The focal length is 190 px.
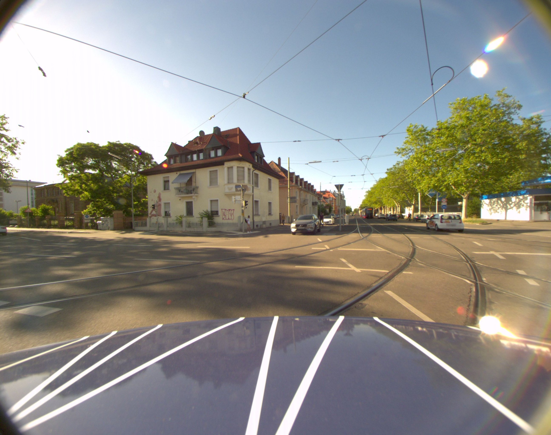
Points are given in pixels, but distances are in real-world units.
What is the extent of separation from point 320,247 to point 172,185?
21.9m

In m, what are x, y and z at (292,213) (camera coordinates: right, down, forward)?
(3.11, -1.23, 37.79)

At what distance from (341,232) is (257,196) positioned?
11.7 metres

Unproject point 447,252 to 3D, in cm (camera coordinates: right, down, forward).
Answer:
(673, 128, 763)

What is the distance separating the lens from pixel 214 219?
21.2 metres

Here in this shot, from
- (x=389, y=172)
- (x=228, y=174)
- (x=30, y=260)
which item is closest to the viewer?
(x=30, y=260)

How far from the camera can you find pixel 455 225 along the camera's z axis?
47.2ft

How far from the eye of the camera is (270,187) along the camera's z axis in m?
27.6

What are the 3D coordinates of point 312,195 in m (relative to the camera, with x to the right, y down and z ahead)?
(9.73, -6.71, 52.73)

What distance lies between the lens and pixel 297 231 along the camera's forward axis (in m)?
16.2

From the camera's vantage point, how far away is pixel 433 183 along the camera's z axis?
94.5ft

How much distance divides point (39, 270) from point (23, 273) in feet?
1.11

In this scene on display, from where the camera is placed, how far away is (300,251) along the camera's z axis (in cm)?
798

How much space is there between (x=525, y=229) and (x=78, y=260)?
3044 cm

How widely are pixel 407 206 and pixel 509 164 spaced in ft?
157

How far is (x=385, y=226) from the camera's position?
22.0 meters

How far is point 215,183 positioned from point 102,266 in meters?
16.1

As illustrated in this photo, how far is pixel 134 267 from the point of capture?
645cm

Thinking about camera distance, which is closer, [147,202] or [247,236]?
[247,236]

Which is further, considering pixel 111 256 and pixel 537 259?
pixel 111 256

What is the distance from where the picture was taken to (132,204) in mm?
27447

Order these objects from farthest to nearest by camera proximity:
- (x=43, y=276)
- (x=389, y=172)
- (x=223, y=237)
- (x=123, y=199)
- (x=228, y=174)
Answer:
(x=389, y=172) → (x=123, y=199) → (x=228, y=174) → (x=223, y=237) → (x=43, y=276)

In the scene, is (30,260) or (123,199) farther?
(123,199)
